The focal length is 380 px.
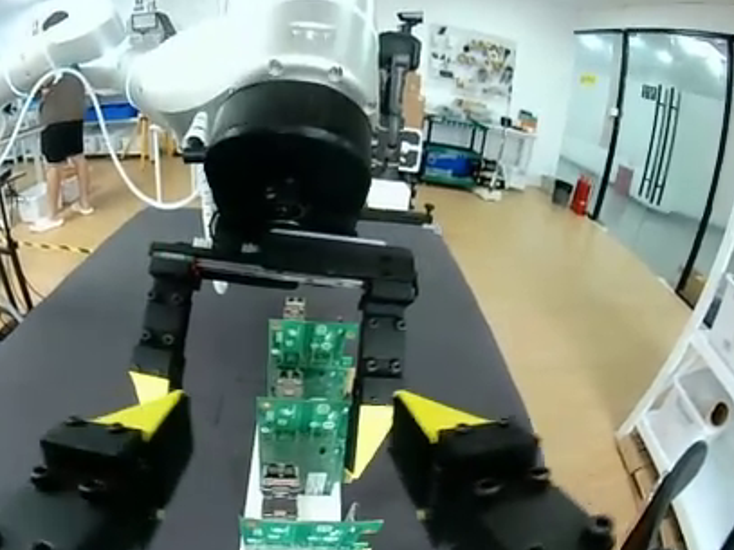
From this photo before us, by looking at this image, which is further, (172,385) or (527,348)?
(527,348)

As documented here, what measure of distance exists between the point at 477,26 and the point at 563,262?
9.293ft

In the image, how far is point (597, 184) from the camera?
3.79m

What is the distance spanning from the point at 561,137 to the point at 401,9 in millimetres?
2536

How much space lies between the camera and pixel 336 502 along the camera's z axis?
26.9 centimetres

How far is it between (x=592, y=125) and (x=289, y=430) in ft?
15.89

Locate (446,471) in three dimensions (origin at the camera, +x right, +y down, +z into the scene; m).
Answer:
(0.018, 0.042, 0.073)

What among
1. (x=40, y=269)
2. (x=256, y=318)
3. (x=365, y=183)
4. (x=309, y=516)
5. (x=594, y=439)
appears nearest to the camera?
(x=365, y=183)

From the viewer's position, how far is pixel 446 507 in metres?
0.07

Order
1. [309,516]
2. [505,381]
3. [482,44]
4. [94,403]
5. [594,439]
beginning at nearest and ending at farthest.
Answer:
1. [309,516]
2. [94,403]
3. [505,381]
4. [594,439]
5. [482,44]

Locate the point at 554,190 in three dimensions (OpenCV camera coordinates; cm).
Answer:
(230.4, -98.4, 414.5)

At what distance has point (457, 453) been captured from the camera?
0.07 m

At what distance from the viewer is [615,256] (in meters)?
2.93

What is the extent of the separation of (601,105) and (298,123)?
478.9 cm

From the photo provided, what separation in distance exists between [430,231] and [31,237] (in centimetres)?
285.5

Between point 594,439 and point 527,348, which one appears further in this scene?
point 527,348

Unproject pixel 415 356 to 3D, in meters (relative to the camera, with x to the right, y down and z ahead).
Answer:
(0.063, 0.102, 0.473)

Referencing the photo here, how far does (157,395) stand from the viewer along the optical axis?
148mm

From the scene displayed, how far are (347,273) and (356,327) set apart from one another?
0.10 meters

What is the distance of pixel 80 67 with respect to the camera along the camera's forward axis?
0.41 m

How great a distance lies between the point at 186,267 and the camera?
173mm

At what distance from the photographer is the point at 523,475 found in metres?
0.07
